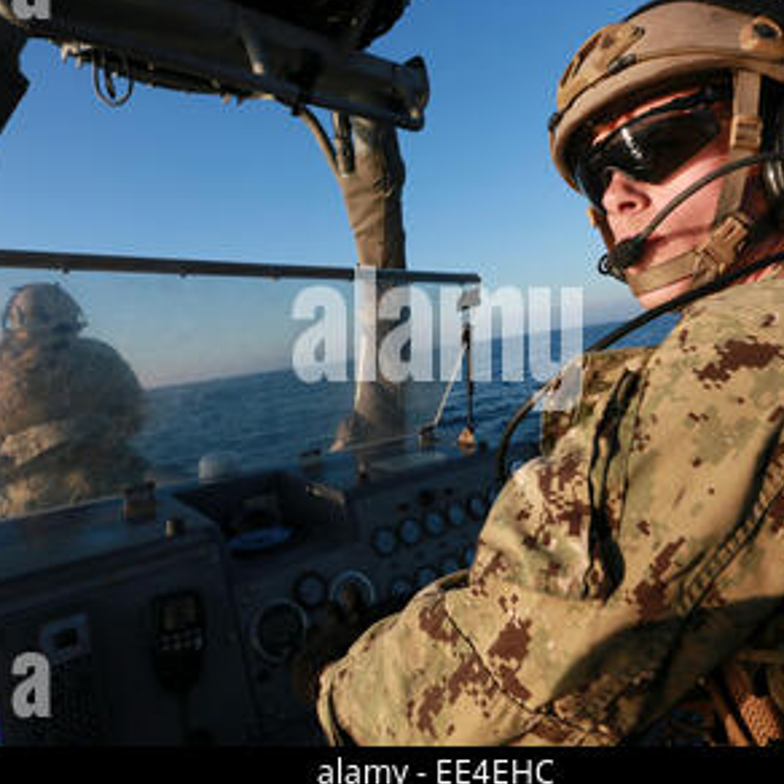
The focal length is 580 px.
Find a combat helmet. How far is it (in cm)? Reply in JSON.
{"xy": [766, 114], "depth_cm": 43.4}
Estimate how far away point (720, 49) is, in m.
0.417
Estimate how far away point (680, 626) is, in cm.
27.0
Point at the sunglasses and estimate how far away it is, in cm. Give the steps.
Location: (651, 143)
Opposite edges: (578, 183), (726, 98)
Span in the image = sqrt((726 - 578)^2 + (183 - 98)^2) = 171 px
True span ≈ 12.6 cm
Depth = focal length * true span / span in the image = 580 * 12.6 / 171 = 42.7 cm
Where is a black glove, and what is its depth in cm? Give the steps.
Location: (336, 637)
Opposite edges: (294, 686), (409, 594)
Span in the image = sqrt((409 - 294)^2 + (686 - 594)^2) = 147 px
True span ≈ 12.3 cm
Depth = focal length * true span / span in the image = 580 * 12.3 / 147 = 48.5 cm
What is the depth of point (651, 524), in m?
0.267
